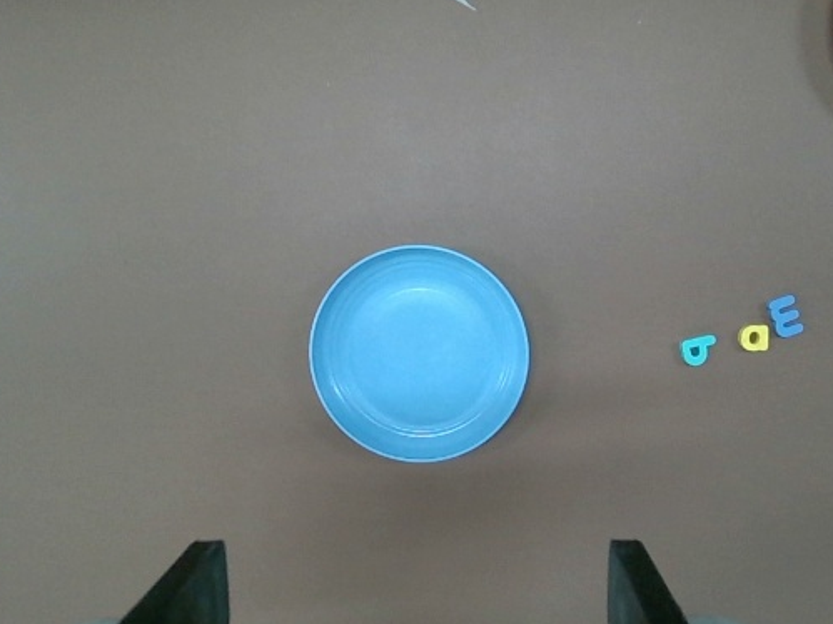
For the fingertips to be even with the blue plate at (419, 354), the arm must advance 17.1 in.
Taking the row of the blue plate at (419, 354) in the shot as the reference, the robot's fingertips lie below it.
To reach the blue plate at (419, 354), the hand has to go left.
